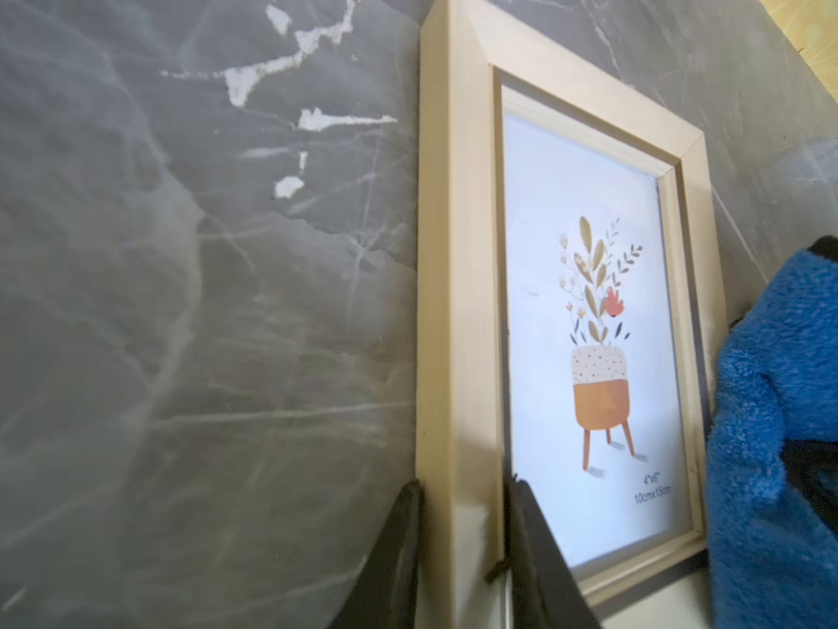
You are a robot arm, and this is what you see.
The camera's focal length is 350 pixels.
With columns numbered from the right edge, is the column shift that would bring the blue microfibre cloth at (822, 374) to the centre negative or positive? positive
Which side of the frame, left or right, holds the blue microfibre cloth at (822, 374)? right
